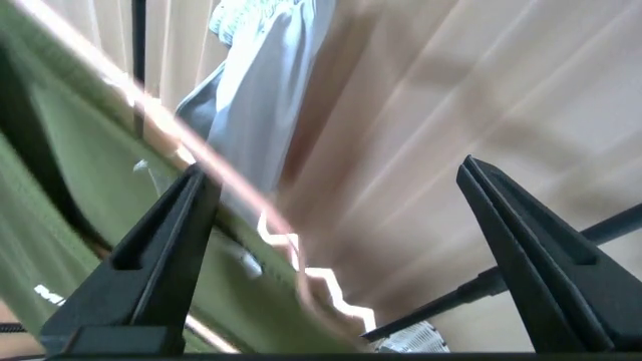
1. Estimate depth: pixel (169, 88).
About 109.1 cm from the camera.
